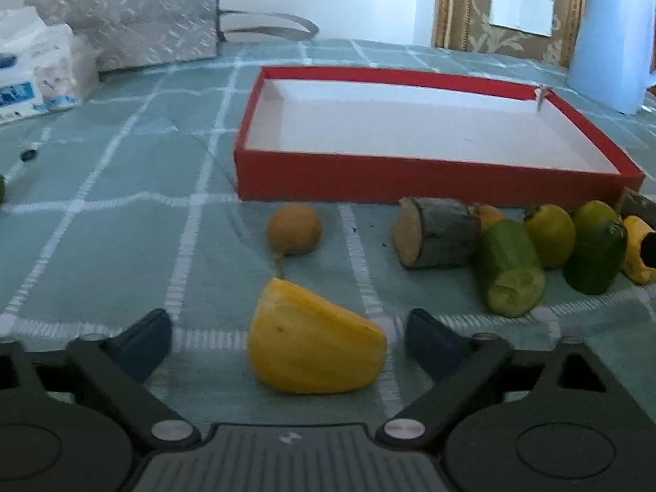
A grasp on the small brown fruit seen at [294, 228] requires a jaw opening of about 1.1 in.
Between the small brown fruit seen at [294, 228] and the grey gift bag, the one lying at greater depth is the grey gift bag.
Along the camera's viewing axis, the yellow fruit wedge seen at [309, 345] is 5.2 in out.
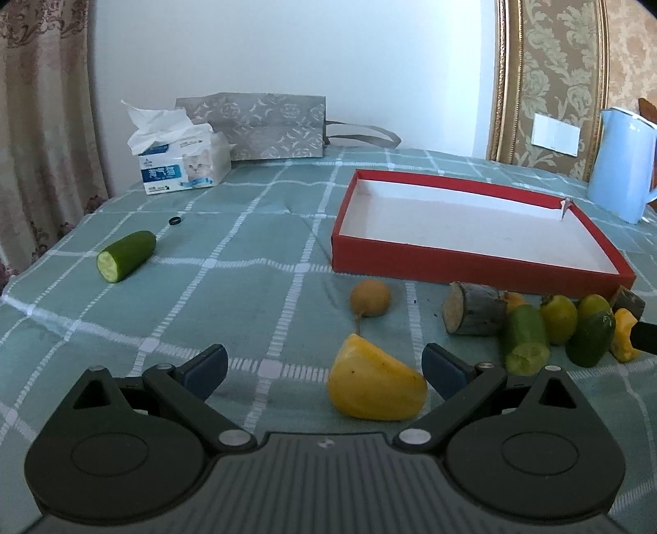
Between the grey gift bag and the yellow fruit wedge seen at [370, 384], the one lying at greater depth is the grey gift bag.
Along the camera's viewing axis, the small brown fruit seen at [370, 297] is 8.0 in out.
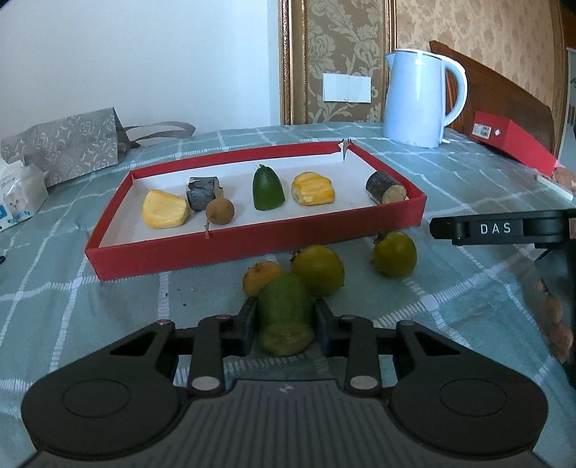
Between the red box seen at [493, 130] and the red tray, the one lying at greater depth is the red box.
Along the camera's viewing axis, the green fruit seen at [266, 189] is 10.7 in out.
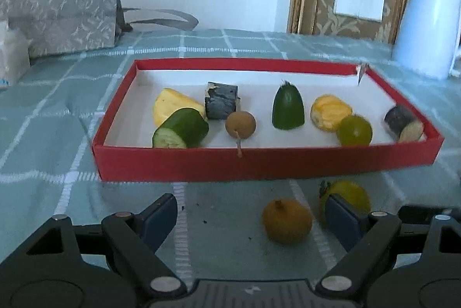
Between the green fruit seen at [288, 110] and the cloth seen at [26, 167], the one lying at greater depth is the green fruit.
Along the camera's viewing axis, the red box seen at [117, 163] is 7.7 in out.
